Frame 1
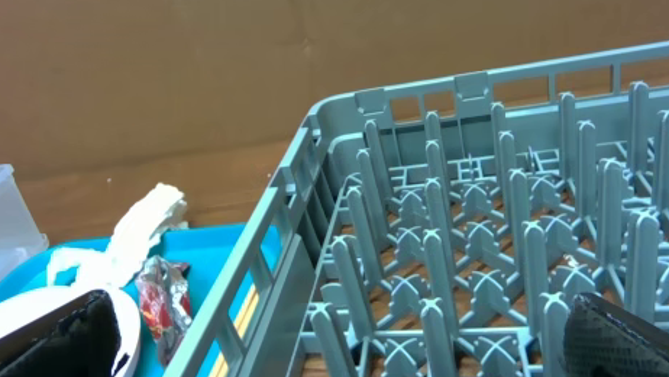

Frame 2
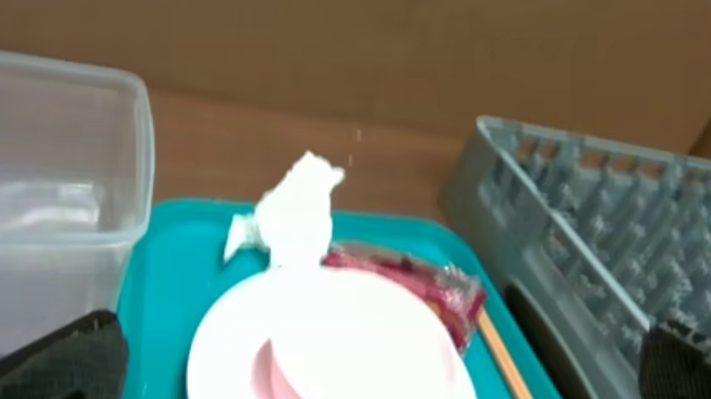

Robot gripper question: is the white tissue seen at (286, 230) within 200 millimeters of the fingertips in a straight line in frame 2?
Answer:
No
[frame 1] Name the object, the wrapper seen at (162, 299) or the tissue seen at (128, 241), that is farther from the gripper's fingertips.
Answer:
The tissue
